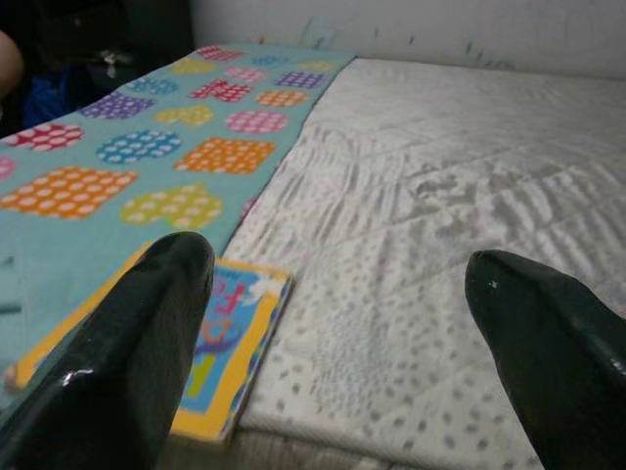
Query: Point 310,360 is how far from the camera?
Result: 0.33 m.
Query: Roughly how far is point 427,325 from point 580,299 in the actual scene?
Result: My estimate is 0.31 m.
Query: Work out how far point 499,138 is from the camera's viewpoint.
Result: The depth is 0.77 m.
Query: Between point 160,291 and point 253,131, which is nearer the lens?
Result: Point 160,291, by the look of it.
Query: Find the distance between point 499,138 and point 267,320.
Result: Roughly 0.63 m in a straight line.
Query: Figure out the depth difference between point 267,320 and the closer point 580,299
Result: Close to 0.29 m.
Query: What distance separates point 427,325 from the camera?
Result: Looks like 0.36 m.
